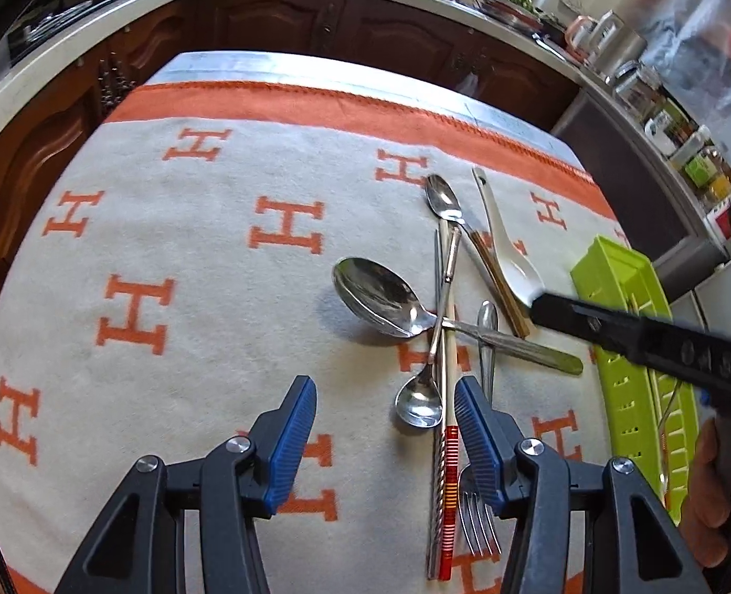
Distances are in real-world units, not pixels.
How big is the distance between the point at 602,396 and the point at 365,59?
0.867 m

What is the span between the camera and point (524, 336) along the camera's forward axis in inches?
8.00

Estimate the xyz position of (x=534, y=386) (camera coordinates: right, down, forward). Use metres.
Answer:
(0.114, 0.060, 0.191)

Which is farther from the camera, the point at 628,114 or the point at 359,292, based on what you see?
the point at 628,114

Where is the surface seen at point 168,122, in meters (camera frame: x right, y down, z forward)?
(-0.181, -0.159, 0.222)

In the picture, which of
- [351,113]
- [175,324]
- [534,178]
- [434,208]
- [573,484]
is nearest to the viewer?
[573,484]

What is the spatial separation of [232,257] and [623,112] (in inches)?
40.49

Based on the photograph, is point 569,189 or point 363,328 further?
point 569,189

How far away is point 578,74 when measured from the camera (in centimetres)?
64.8

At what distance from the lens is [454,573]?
0.395ft

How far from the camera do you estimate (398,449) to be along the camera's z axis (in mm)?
151

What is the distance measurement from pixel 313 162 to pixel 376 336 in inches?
5.75

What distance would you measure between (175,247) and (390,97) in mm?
297

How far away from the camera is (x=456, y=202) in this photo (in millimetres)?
249

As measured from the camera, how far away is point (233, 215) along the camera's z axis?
0.193 metres

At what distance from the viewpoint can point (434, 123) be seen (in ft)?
1.036

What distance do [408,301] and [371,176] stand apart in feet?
0.384

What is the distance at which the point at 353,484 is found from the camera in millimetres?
137

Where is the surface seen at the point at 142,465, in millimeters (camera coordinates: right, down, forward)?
(-61, 44, 63)

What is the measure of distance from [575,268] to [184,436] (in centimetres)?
32.4

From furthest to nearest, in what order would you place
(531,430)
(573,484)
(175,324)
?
(531,430) → (175,324) → (573,484)

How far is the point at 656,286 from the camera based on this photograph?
24.1 cm

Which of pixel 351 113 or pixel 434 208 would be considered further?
pixel 351 113
